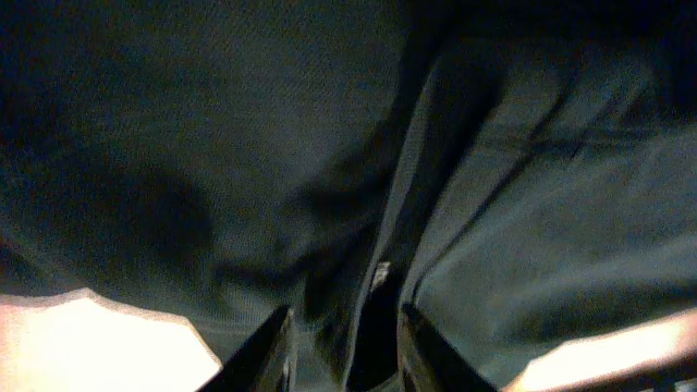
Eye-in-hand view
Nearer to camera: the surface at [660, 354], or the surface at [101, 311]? The surface at [101, 311].
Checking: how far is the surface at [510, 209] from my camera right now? About 5.9 in.
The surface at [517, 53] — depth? About 4.5 in.
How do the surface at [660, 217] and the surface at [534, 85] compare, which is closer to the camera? The surface at [534, 85].
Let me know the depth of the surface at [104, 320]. About 6.1 in.
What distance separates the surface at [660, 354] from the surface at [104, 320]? About 14.4 in.
